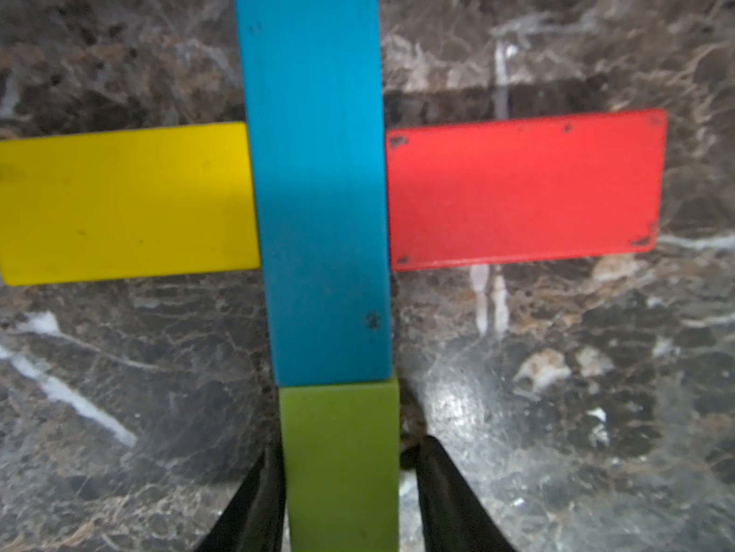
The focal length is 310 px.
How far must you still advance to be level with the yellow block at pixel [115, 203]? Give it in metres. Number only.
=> 0.006
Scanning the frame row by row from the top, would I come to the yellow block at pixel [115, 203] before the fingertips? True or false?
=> True
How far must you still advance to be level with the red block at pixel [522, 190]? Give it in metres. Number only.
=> 0.007
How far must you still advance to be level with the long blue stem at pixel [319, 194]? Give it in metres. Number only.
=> 0.006
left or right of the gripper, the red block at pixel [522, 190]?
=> right
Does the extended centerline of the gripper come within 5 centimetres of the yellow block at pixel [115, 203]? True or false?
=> False
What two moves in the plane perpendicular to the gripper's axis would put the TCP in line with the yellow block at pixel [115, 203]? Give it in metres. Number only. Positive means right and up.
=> (-0.051, 0.069)
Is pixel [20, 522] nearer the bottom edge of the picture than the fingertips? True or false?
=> True
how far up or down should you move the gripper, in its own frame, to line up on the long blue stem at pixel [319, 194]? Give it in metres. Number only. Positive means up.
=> 0.071
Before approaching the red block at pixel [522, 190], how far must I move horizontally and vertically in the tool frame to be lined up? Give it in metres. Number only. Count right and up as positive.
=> (0.038, 0.072)
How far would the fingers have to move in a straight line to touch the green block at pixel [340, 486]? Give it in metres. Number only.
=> 0.014
